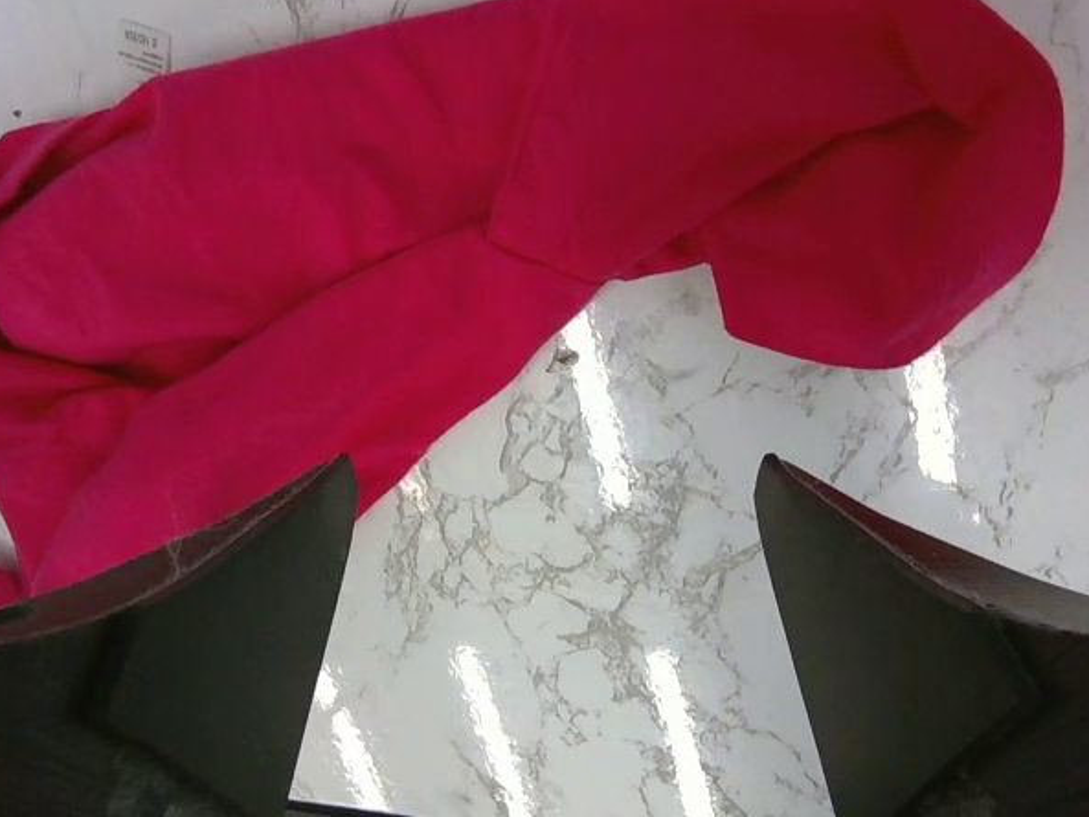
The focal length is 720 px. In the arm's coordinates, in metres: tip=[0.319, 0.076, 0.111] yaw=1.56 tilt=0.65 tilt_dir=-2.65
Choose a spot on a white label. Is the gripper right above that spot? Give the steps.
White label: pixel (144, 46)
Going straight down, the gripper lands at: (660, 353)
Gap right in the image ~ -0.199 m
Gap up in the image ~ 0.105 m
Image right, in the arm's axes = (cos(yaw), sin(yaw)) = (cos(1.56), sin(1.56)) = (0.011, 1.000)
Image up, in the arm's axes = (-sin(yaw), cos(yaw)) = (-1.000, 0.011)
Move = gap right * image right + gap up * image up = -0.199 * (0.011, 1.000) + 0.105 * (-1.000, 0.011) = (-0.107, -0.198) m
New position = tip + move = (0.319, 0.076) + (-0.107, -0.198) = (0.212, -0.122) m
Length of the move = sqrt((-0.107)**2 + (-0.198)**2) = 0.225 m
Lined up (within 0.02 m)? 0.225 >= 0.02, so no
